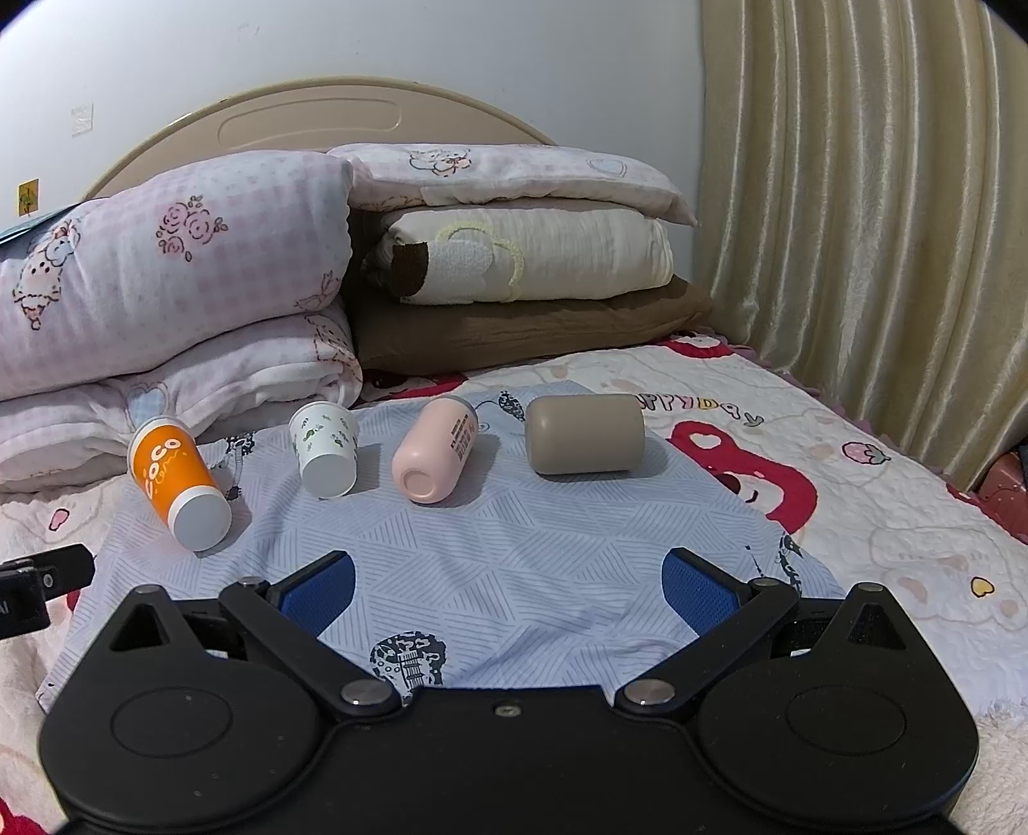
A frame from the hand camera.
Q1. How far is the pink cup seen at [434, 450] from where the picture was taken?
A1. 410 millimetres

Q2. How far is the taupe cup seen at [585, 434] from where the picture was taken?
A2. 435 millimetres

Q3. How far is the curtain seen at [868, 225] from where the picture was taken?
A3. 728 millimetres

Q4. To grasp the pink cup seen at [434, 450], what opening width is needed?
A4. 60 millimetres

